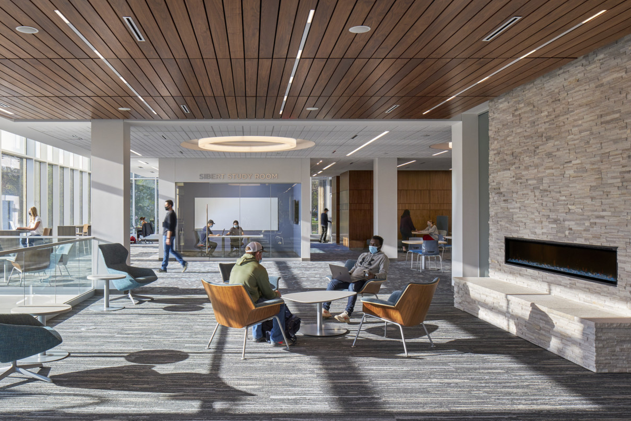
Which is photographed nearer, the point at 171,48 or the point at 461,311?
the point at 171,48

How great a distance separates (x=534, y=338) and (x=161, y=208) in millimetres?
13542

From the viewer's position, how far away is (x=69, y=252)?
8.00 meters

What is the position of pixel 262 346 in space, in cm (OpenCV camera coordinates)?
(-67, 170, 584)

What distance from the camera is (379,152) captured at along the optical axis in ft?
50.6

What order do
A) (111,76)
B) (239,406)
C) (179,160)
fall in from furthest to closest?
1. (179,160)
2. (111,76)
3. (239,406)

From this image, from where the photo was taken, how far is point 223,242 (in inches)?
657

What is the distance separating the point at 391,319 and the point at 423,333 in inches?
44.9

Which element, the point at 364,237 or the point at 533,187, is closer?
the point at 533,187

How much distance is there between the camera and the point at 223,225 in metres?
16.6

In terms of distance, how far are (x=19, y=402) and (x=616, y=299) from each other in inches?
242

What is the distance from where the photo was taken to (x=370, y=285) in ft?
23.3

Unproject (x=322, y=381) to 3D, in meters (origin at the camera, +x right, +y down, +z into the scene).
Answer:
(0.06, 1.68, 4.63)

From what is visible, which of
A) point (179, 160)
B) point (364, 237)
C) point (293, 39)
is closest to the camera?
point (293, 39)

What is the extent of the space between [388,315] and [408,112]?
5017 mm

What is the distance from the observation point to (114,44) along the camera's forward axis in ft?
17.0

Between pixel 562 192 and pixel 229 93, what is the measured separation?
5.00m

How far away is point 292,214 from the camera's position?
1660 cm

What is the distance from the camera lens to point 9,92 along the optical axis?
738 centimetres

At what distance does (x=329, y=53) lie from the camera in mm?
5635

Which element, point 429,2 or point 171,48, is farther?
point 171,48

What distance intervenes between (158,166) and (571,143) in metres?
14.0

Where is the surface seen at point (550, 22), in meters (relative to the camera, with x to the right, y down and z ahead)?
(2.34, -1.87, 4.86)
